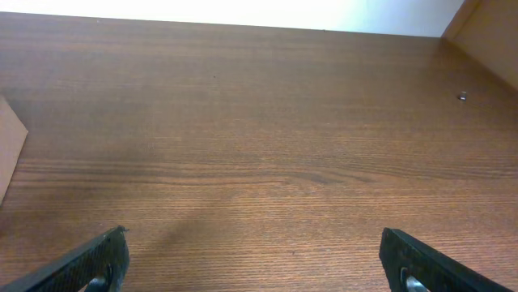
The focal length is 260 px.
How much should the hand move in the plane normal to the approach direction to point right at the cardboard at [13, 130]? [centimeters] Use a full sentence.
The alignment correction needed for the cardboard at [13, 130] in the end effector's frame is 25.3 centimeters left and 2.8 centimeters down.
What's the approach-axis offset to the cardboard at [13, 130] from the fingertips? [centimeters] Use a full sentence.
The forward distance from the fingertips along the tool axis to the cardboard at [13, 130] is 17.8 centimeters.
